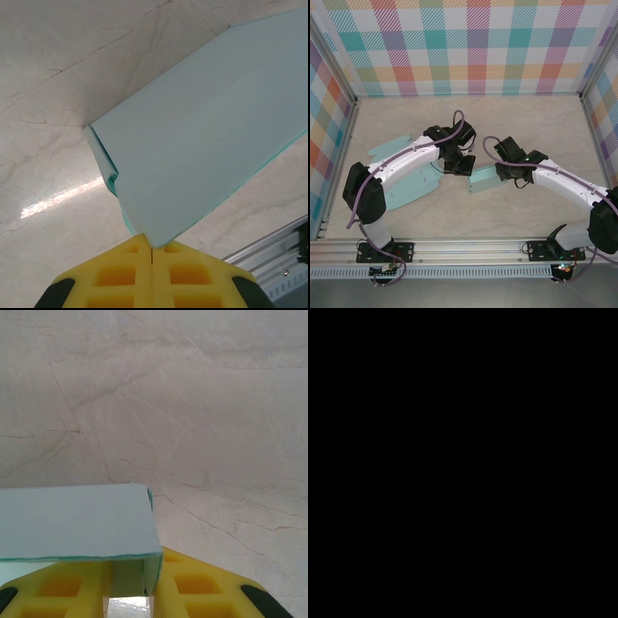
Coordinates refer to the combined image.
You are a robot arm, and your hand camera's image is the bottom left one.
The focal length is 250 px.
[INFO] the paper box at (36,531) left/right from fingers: Left: 2.9 cm.
